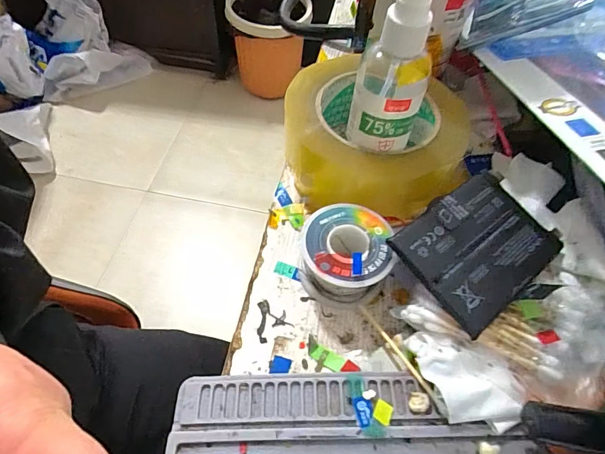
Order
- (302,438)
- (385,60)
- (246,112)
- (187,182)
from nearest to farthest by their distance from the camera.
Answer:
(302,438) < (385,60) < (187,182) < (246,112)

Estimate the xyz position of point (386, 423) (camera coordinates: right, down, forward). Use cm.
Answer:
(4.1, 9.4, 19.5)

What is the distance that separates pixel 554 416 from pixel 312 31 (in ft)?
1.211

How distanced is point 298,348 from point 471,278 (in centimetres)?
10.0

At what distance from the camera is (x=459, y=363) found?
206 millimetres

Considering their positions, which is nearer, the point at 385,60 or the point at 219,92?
the point at 385,60

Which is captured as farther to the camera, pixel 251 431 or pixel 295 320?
pixel 295 320

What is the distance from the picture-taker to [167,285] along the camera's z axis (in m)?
1.091

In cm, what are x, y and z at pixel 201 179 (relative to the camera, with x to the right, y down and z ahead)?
(-31.6, -14.8, 127.1)

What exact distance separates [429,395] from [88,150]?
134.3 centimetres

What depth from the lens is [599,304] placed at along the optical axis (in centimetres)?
21.8

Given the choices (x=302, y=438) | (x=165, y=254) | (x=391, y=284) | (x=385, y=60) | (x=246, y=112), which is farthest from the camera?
(x=246, y=112)

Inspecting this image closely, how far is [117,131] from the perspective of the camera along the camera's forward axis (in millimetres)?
1349

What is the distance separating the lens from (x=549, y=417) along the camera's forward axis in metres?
0.183

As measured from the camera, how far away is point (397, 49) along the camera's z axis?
209 millimetres

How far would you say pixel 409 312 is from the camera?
21.9 centimetres

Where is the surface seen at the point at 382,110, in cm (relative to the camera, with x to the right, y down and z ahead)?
(4.5, -6.5, 22.7)

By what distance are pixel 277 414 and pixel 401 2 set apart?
0.208 metres

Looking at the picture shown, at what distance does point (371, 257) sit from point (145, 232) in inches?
40.19

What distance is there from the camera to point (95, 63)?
4.472 feet

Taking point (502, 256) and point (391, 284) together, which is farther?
point (391, 284)

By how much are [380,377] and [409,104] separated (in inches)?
5.78

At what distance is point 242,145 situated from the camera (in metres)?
1.347
